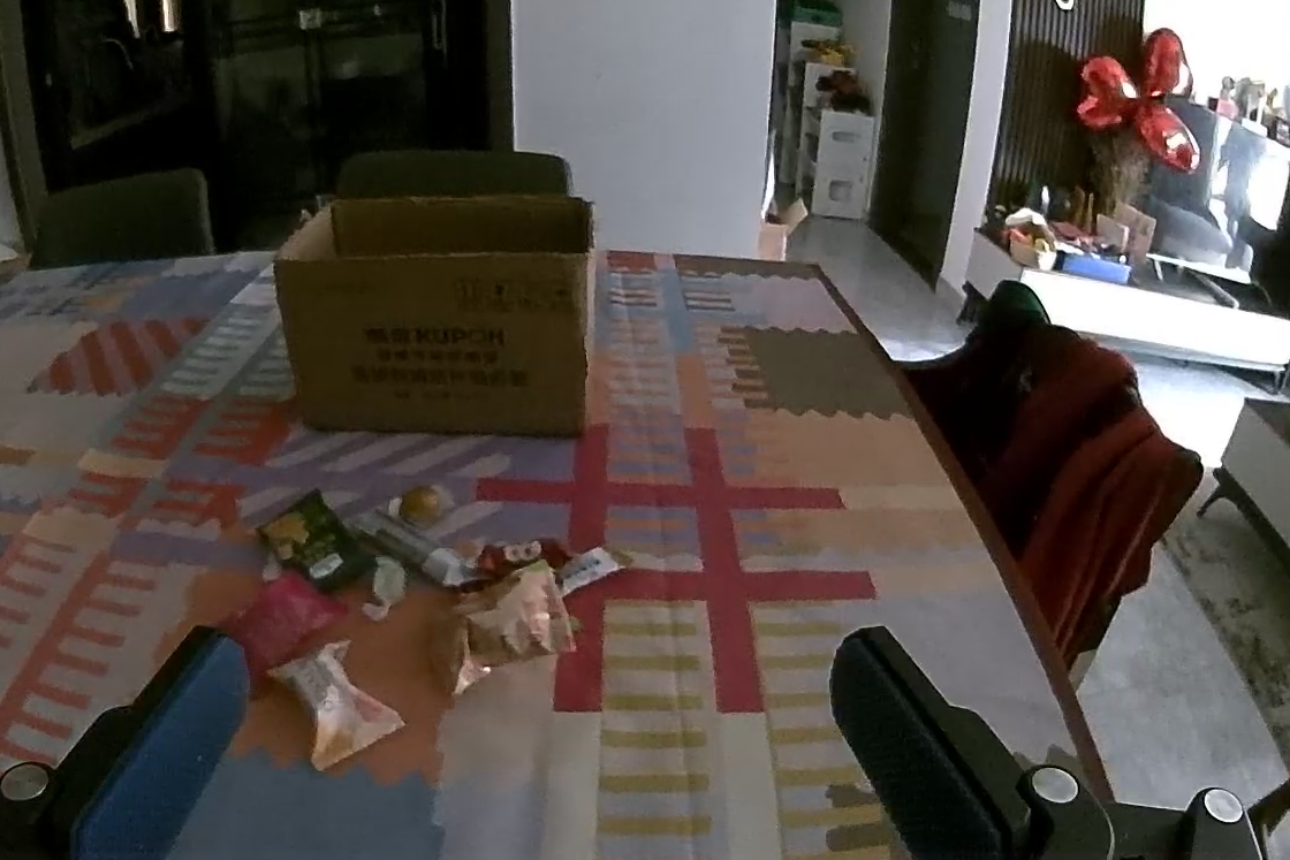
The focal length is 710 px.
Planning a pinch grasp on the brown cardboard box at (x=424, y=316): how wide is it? 22.8 centimeters.
